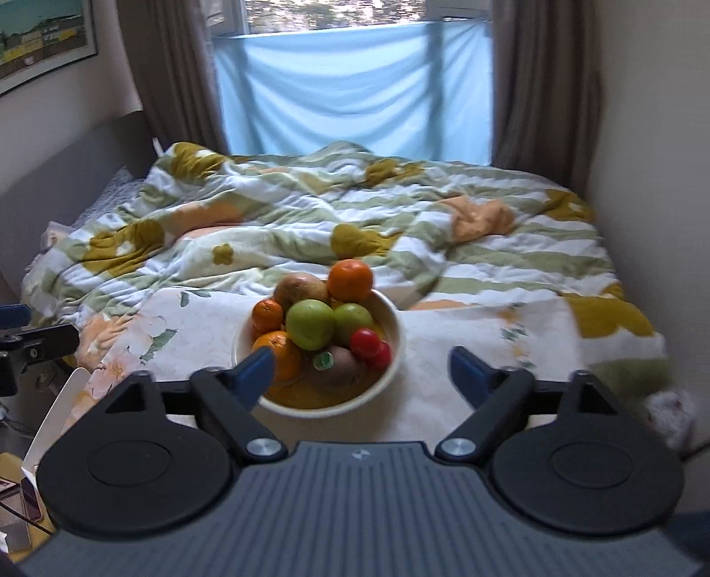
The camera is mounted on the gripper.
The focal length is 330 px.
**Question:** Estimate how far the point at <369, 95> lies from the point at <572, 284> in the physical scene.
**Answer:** The distance is about 115.0 cm.

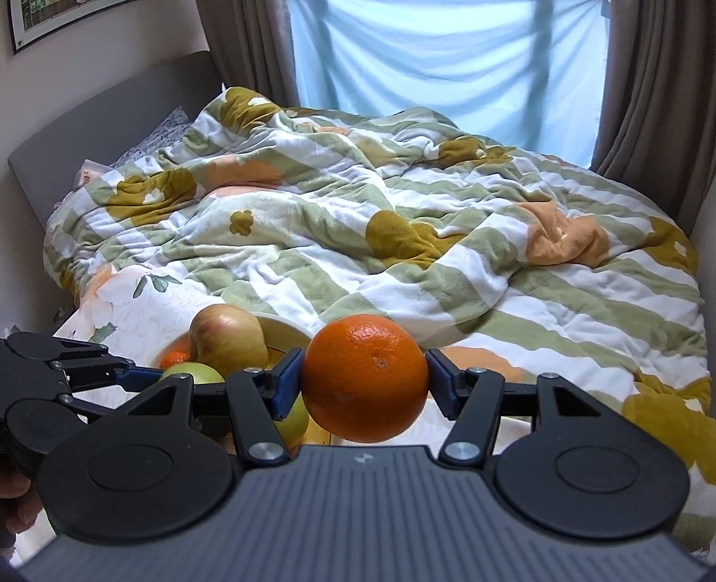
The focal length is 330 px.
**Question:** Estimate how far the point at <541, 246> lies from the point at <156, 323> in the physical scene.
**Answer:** The distance is about 64.3 cm.

